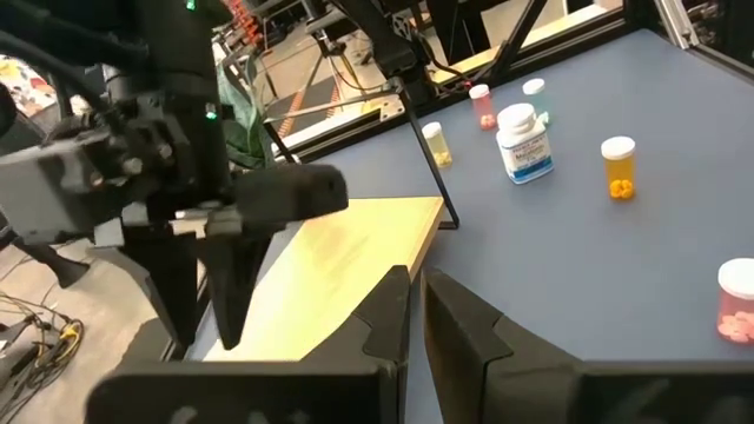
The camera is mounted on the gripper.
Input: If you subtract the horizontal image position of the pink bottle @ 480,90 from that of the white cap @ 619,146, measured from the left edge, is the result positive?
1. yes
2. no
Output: 1
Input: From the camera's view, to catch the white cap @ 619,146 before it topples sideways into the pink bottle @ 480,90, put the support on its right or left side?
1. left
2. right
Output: 1
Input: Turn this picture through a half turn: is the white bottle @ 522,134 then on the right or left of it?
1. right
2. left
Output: 2
